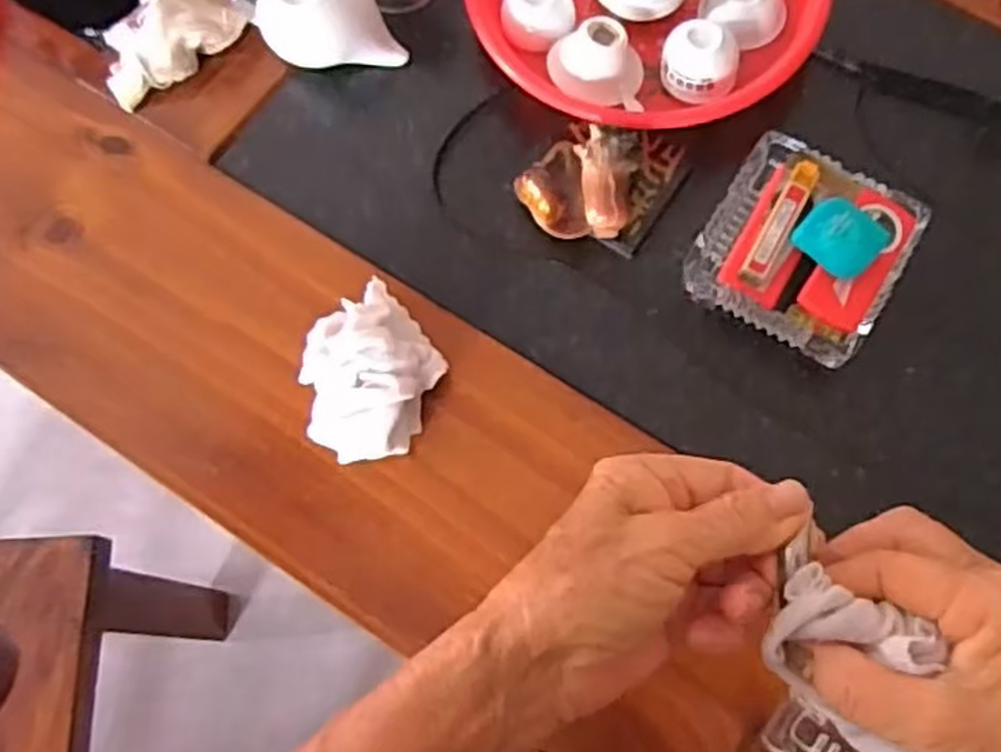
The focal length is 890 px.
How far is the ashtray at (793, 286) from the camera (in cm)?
57.0
